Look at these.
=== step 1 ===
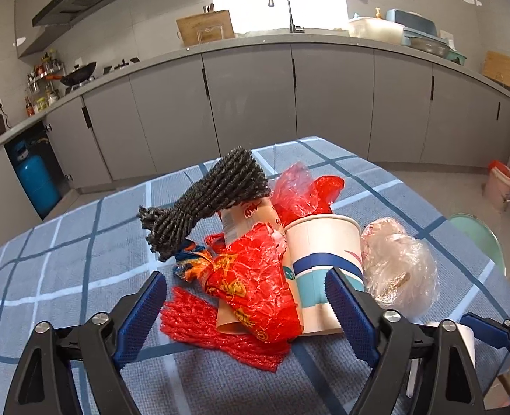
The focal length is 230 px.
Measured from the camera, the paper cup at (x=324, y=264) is 6 inches away.
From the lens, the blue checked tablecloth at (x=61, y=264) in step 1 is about 10 inches away.
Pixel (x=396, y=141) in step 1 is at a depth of 43 inches.
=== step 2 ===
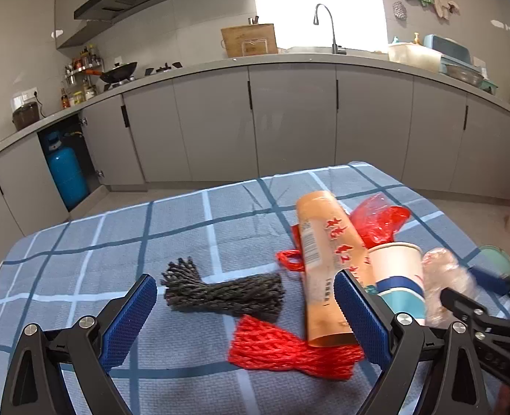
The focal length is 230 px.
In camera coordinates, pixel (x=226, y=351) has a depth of 7 inches.
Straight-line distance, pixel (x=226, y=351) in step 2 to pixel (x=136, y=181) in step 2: 62 inches.
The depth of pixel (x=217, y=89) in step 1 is 39 inches.
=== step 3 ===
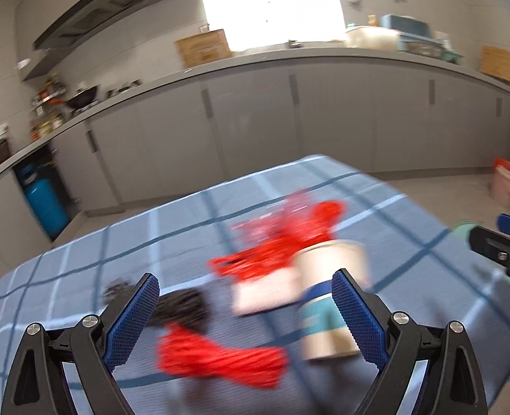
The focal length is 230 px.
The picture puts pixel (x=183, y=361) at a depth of 6 inches.
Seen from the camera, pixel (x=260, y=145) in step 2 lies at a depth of 47 inches.
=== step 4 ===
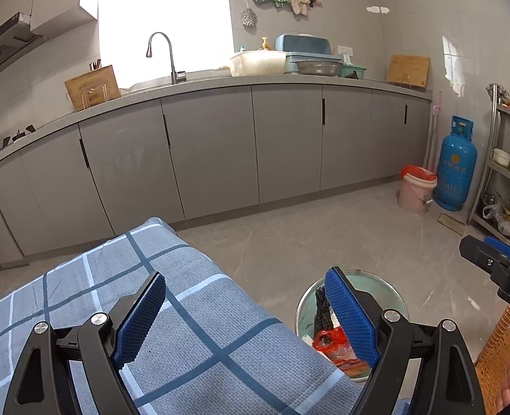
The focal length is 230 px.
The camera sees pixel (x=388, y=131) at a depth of 53 inches.
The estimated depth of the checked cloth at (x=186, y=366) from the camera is 8 inches.
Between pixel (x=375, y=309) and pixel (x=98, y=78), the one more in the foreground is pixel (x=375, y=309).
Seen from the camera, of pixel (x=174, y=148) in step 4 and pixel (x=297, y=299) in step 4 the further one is pixel (x=174, y=148) in step 4.
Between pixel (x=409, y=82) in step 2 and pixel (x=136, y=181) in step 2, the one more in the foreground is pixel (x=409, y=82) in step 2.
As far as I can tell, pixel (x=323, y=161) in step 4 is 51 inches from the camera.
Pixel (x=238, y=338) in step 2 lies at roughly 6 inches from the camera.
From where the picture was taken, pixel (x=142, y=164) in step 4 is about 39 inches away.
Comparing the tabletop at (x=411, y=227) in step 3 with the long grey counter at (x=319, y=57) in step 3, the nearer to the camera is the tabletop.
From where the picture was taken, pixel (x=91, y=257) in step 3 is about 12 inches away.
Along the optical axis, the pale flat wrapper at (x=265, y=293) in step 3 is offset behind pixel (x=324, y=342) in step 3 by 3 inches.
